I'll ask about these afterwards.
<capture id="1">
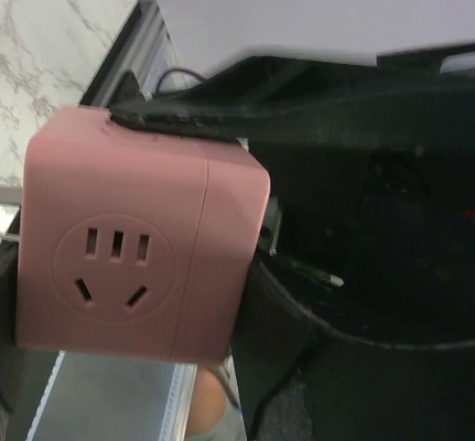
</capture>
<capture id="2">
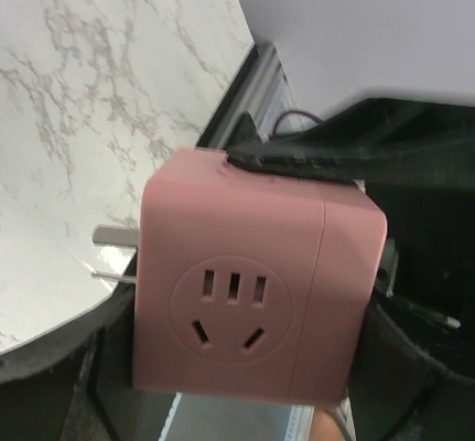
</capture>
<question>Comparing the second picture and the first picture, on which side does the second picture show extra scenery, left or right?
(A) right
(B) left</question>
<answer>B</answer>
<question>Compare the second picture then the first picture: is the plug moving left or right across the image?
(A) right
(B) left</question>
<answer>B</answer>
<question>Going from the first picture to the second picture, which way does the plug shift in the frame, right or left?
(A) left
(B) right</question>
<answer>B</answer>
